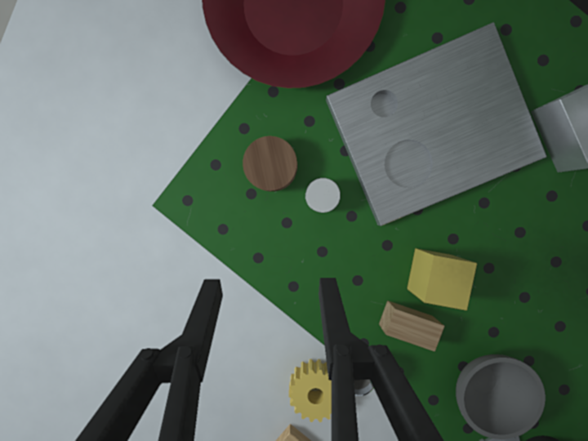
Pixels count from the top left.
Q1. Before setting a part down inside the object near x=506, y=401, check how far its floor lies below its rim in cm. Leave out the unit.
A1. 3.1

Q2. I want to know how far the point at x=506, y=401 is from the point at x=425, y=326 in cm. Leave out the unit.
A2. 12.6

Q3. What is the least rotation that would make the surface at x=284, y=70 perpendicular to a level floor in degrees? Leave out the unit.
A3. 68

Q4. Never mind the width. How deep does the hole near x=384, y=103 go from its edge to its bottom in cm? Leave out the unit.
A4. 1.1

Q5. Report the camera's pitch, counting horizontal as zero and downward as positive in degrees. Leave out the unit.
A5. 87

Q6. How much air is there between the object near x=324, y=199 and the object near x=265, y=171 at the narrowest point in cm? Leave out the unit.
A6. 1.8

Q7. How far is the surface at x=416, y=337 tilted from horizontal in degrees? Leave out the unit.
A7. 0

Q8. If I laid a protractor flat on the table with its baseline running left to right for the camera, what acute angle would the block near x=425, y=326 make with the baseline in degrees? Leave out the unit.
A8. 19

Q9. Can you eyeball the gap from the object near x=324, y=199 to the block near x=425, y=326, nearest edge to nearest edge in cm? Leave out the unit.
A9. 11.6

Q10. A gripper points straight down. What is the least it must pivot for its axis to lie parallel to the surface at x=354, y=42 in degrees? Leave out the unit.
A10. 68

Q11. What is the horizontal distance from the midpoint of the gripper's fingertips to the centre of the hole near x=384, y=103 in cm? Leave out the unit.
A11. 17.5

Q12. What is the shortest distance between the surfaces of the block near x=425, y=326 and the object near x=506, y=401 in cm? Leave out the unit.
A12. 3.5

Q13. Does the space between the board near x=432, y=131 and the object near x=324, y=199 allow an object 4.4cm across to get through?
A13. no

